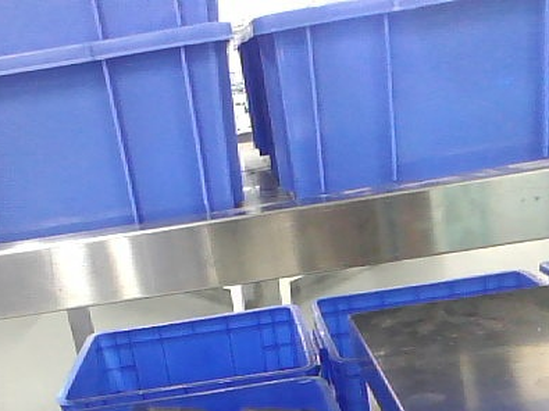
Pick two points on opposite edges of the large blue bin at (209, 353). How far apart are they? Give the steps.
Actual span ≈ 42.2 cm
Edge pixels: (72, 374), (311, 338)
Apparent span = √((311 − 72)² + (374 − 338)²) = 242 px
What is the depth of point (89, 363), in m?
1.268
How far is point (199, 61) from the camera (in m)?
0.579
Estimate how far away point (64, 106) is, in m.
0.588
